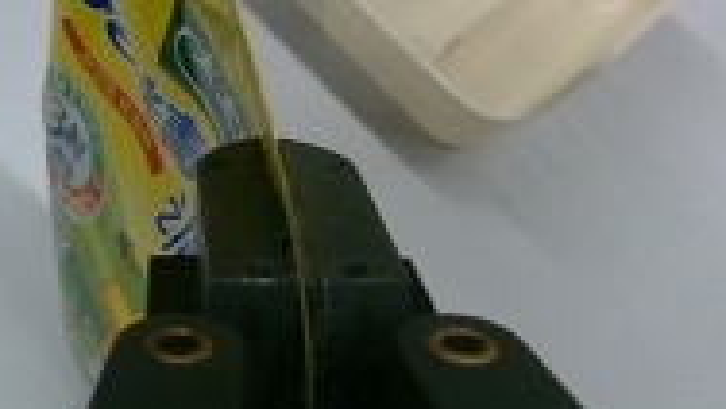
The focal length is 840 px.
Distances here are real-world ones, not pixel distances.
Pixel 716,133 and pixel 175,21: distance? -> Approx. 12.4 in
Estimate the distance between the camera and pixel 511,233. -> Approx. 13.9 in
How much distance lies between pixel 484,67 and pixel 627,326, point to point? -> Approx. 4.6 in
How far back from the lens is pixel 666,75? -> Approx. 15.4 in
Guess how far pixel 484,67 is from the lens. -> Approx. 14.5 in
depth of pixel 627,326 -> Approx. 13.9 in
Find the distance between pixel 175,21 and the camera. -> Approx. 4.9 in
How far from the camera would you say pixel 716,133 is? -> Approx. 15.3 in
